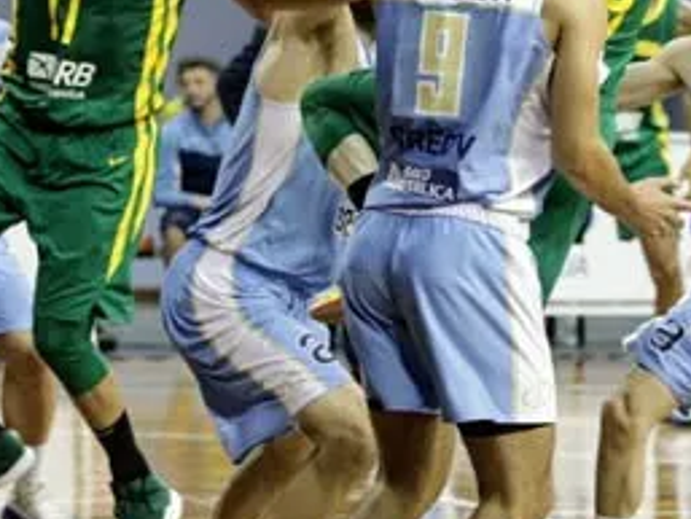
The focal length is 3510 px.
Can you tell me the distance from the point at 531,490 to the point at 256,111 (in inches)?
71.9

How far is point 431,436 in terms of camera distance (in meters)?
7.16

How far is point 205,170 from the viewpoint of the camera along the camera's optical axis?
19.3 m

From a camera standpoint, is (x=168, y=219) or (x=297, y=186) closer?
(x=297, y=186)

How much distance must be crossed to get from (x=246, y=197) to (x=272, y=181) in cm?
8

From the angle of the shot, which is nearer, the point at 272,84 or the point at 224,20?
the point at 272,84

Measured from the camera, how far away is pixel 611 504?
352 inches

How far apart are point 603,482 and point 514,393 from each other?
2130 mm

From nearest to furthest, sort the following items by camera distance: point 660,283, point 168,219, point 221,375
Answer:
point 221,375 → point 660,283 → point 168,219

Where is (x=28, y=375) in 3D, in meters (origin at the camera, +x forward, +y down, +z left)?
(11.14, 0.37, 1.00)

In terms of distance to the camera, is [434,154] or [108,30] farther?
[108,30]

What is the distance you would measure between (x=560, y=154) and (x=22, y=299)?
4.54 m

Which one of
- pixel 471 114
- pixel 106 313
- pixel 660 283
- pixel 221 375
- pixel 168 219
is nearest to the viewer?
pixel 471 114

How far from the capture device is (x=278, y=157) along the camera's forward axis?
843 centimetres

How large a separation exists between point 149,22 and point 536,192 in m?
2.68

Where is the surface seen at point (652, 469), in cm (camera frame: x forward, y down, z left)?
(1373, 82, -120)

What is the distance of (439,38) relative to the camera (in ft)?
22.7

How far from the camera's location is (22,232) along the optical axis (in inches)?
512

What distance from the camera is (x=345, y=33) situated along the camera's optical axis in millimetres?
8391

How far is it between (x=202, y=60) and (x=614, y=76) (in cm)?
1090

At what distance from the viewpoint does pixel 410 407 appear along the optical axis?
279 inches

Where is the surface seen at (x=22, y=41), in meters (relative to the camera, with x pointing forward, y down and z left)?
(9.66, -0.60, 0.89)

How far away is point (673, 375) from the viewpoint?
9.24 m
